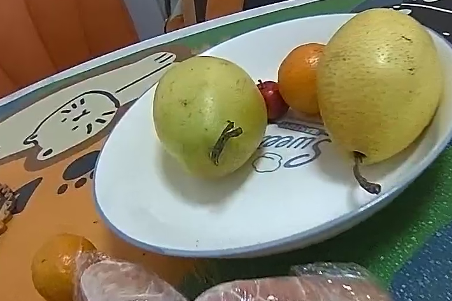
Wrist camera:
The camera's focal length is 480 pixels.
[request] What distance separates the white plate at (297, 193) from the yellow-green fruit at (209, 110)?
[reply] ~6.1 cm
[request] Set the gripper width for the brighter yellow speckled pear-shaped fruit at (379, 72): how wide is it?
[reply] ~5.8 cm
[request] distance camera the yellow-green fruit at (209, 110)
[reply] ~23.0 cm
